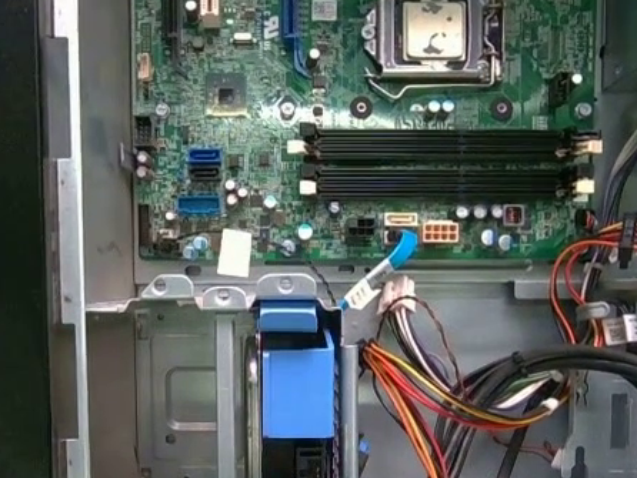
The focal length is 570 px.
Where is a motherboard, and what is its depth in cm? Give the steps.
Location: (323, 112)
Endpoints: (133, 117), (593, 117)
Size in the image = 593 - 133 = 460 px
Actual size ≈ 24.6 cm
Depth = focal length · actual size / size in the image = 570 · 24.6 / 460 = 30.5 cm
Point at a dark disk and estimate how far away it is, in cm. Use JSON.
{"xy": [360, 106], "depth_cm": 30.2}
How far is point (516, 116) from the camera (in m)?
0.303
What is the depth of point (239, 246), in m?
0.253
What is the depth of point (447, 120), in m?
0.303
